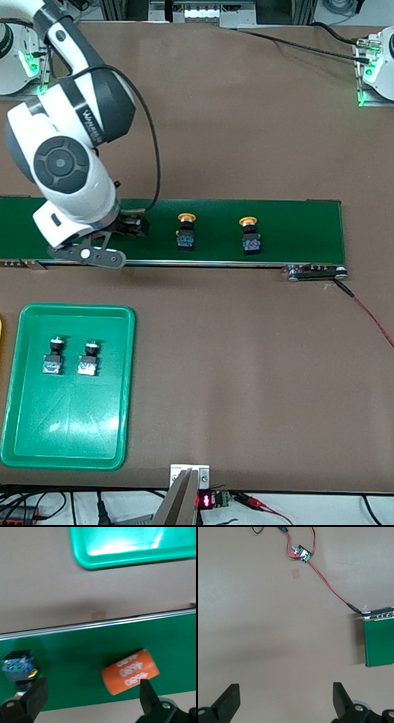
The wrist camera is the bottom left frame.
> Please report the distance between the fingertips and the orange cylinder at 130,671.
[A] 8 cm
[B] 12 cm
A
